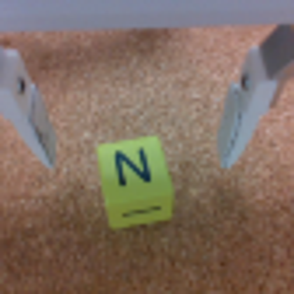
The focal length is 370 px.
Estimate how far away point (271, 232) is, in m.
0.206
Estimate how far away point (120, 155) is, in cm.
19.1
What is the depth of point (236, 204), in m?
0.215
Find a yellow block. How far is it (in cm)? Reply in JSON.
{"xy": [138, 187], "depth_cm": 18.3}
